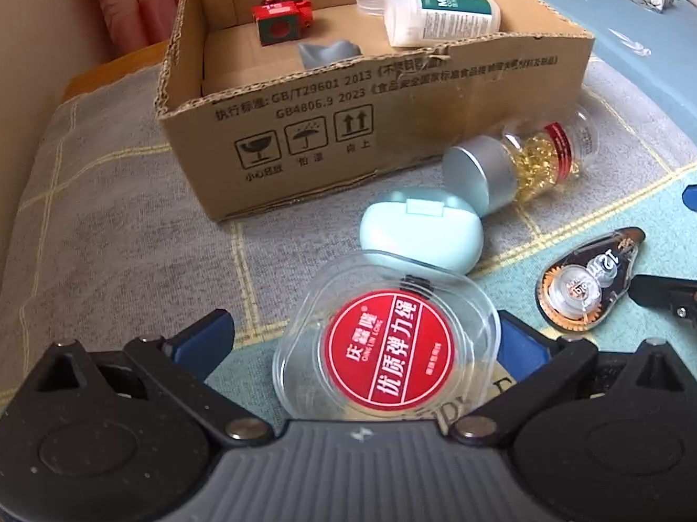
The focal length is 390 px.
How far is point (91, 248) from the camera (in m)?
0.195
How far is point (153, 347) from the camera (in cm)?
9.0
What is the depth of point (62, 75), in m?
0.359
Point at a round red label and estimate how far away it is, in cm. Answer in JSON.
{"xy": [384, 349], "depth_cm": 11.9}
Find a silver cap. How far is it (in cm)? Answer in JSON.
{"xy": [482, 174], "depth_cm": 17.4}
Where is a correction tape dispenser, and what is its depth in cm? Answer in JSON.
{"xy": [588, 281], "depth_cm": 16.5}
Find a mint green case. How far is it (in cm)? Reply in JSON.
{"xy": [420, 236], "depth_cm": 17.5}
